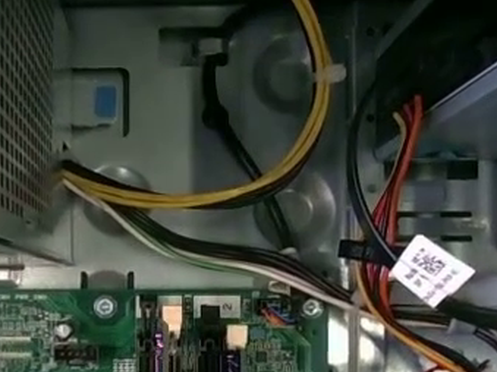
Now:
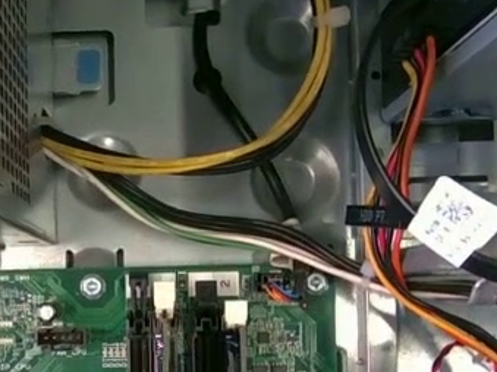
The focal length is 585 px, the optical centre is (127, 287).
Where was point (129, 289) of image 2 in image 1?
[139, 310]
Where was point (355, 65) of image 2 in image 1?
[352, 107]
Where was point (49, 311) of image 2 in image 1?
[65, 329]
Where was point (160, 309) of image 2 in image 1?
[168, 331]
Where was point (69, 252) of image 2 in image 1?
[84, 274]
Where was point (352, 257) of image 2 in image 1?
[344, 285]
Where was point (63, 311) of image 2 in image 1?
[78, 328]
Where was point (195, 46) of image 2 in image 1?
[204, 85]
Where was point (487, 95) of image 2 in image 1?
[471, 141]
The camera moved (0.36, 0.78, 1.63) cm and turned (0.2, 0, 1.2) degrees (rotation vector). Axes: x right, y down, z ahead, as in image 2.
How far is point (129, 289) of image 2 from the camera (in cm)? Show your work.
Same point in image 1: (139, 310)
Lens distortion: small
Without the rotation = (139, 310) rotated by (-0.2, 0, -1.2) degrees = (140, 312)
Parallax in y = 312 − 289 = 23 px
Pixels from centre = 312 − 287 = 25 px
Depth = (focal length × move down − pixels from centre × move ahead) / parallax = (585 × 0.78 − 25 × 1.63) / 23 = (456.3 − 40.75) / 23 = 415.55 / 23 = 18.1 cm
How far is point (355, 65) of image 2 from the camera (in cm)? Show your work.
Same point in image 1: (352, 107)
Lens distortion: small
Without the rotation = (352, 107) rotated by (-0.2, 0, -1.2) degrees = (348, 105)
Parallax in y = 105 − 65 = 40 px
Pixels from centre = 105 − 287 = -182 px
Depth = (focal length × move down − pixels from centre × move ahead) / parallax = (585 × 0.78 − (-182) × 1.63) / 40 = (456.3 − (-296.66)) / 40 = 752.96 / 40 = 18.8 cm
